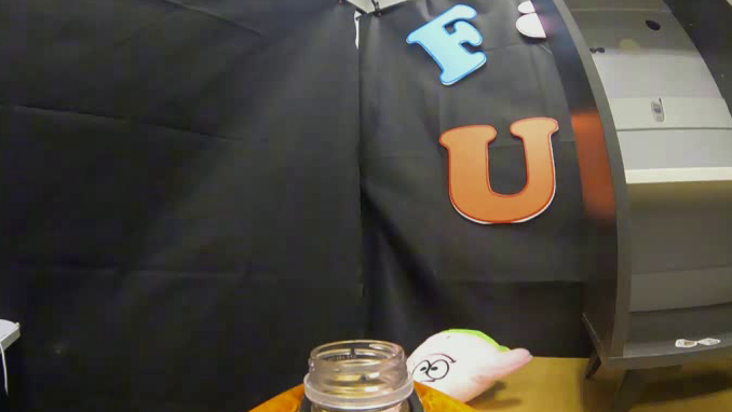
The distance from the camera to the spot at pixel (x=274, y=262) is 79.8 centimeters.
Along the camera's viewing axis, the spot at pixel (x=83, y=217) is 53.1 centimeters out.
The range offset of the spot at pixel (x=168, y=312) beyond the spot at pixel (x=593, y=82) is 34.7 centimeters.
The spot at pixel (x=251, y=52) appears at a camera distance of 82.7 centimeters.
